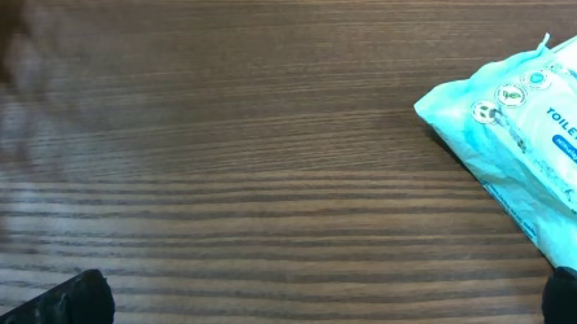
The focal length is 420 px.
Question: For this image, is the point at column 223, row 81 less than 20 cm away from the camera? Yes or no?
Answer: No.

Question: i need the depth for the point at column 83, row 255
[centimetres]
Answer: About 20.0 cm from the camera.

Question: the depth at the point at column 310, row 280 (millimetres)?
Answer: Somewhere near 192 mm.

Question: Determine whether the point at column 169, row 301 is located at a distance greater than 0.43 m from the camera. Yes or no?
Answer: No.

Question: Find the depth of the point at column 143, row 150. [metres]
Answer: 0.223 m.

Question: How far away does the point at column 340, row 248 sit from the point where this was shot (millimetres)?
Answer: 198 mm or so.

